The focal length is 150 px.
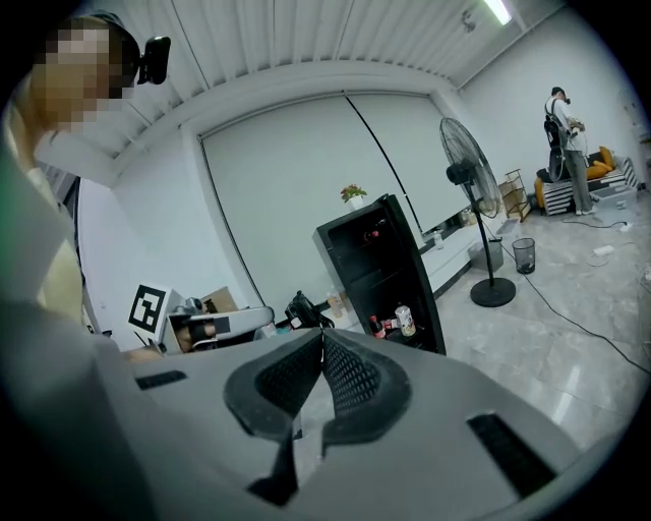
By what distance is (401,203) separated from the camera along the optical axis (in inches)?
59.07

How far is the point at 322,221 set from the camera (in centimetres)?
136.2

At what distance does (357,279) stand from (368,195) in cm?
88.8

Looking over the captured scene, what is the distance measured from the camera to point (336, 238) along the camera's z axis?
0.83 meters

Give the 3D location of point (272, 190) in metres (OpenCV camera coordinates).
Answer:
(-0.488, -0.593, 1.292)

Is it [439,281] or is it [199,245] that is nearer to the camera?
[199,245]

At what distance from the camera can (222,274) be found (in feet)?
3.36

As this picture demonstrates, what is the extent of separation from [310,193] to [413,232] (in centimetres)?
115.0

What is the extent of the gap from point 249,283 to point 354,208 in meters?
1.07

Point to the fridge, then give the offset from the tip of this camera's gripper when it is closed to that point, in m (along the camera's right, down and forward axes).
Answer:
[382,266], offset (0.394, 0.016, 0.892)

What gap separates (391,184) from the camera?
1.48 meters

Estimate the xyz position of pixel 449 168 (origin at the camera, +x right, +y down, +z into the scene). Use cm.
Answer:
(92.3, -65.6, 87.1)

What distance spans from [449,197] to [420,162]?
0.60 meters

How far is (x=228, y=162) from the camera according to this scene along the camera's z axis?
122.2cm

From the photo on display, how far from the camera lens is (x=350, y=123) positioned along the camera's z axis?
1413 mm

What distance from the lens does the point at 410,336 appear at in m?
0.80

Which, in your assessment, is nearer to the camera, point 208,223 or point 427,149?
point 208,223

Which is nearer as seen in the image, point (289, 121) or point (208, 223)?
point (208, 223)
